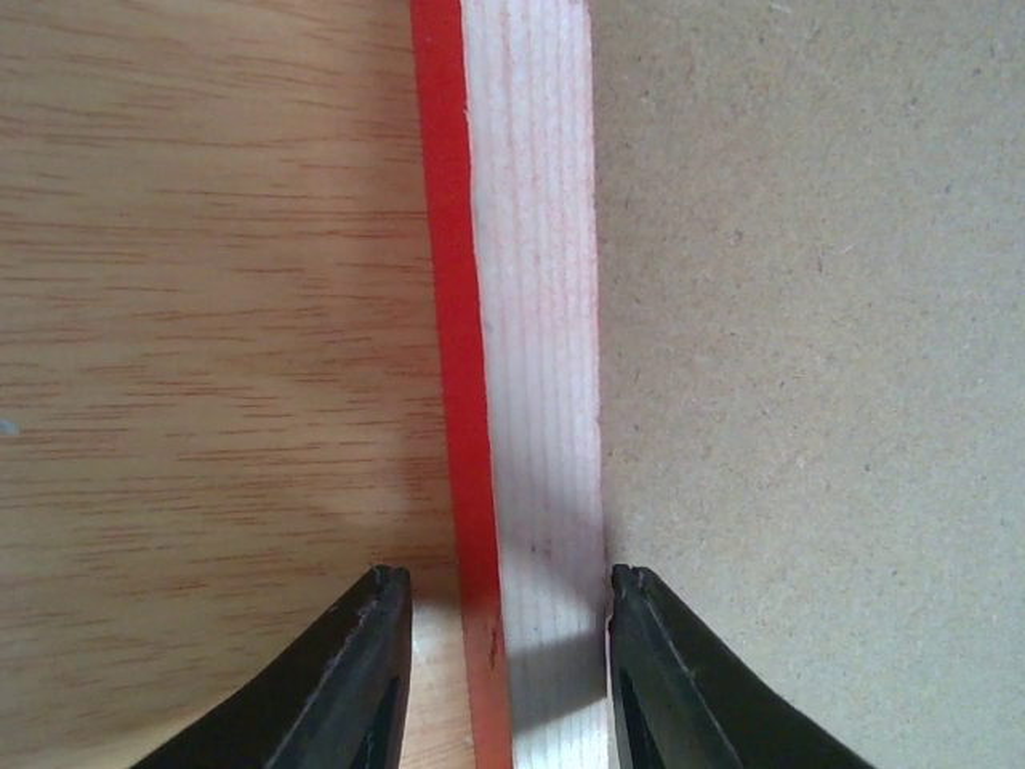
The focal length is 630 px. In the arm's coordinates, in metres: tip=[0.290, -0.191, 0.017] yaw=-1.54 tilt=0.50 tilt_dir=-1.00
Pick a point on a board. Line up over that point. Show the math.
Board: pixel (801, 321)
Where the gripper would land: (511, 601)
Offset right in the image ≈ 0.050 m
Offset up in the image ≈ 0.041 m
Image right, in the arm's axes = (cos(yaw), sin(yaw)) = (cos(-1.54), sin(-1.54)) = (0.031, -1.000)
Image up, in the arm's axes = (-sin(yaw), cos(yaw)) = (1.000, 0.031)
Move = offset right × image right + offset up × image up = 0.050 × (0.031, -1.000) + 0.041 × (1.000, 0.031) = (0.043, -0.049) m
Target = tip + move = (0.290, -0.191) + (0.043, -0.049) = (0.333, -0.240) m
Length of the move = √(0.043² + (-0.049)²) = 0.065 m
Lined up already (within 0.02 m)? 0.065 ≥ 0.02, so no
